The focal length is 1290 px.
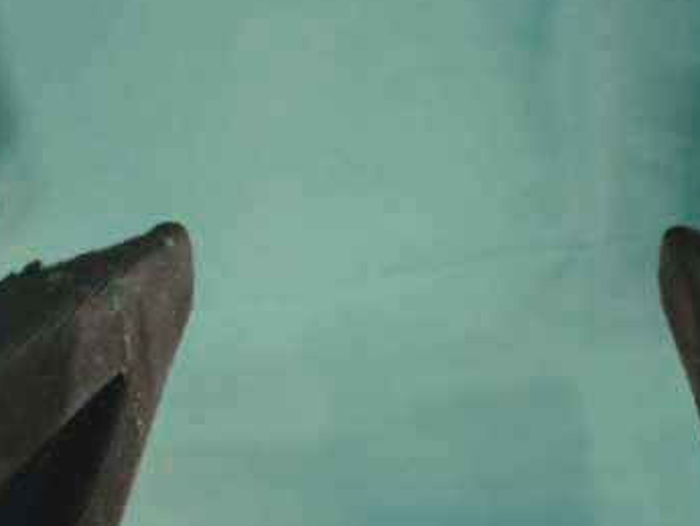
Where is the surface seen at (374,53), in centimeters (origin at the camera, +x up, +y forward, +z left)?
(6.6, 40.3, -0.8)

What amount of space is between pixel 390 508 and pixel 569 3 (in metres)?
0.213

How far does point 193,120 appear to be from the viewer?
16.26 inches

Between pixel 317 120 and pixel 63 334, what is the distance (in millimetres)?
295

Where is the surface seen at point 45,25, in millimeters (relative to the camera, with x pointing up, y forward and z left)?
(72, 394, 92)

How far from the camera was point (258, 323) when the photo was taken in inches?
17.94

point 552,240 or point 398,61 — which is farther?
point 552,240

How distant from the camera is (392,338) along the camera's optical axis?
0.461 metres

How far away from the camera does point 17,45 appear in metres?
0.397

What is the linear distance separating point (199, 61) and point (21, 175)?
7.1cm

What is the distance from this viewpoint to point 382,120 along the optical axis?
41.5 cm

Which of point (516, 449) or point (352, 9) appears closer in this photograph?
point (352, 9)

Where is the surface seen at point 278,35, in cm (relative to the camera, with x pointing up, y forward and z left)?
(7.0, 39.8, 2.2)

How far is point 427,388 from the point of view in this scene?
0.474 m

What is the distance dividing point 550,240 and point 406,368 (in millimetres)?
72

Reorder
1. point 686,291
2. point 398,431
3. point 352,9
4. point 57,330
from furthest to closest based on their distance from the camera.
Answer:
1. point 398,431
2. point 352,9
3. point 686,291
4. point 57,330

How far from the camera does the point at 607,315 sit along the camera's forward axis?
45.9cm

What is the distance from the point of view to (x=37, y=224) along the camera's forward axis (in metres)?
0.431

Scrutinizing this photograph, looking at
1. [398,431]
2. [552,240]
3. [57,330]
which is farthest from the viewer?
[398,431]

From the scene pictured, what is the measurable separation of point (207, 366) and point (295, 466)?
0.185 ft

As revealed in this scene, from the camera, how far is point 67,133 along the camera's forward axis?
1.358 feet

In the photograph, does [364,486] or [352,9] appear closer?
[352,9]

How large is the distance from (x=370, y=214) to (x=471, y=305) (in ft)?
0.172
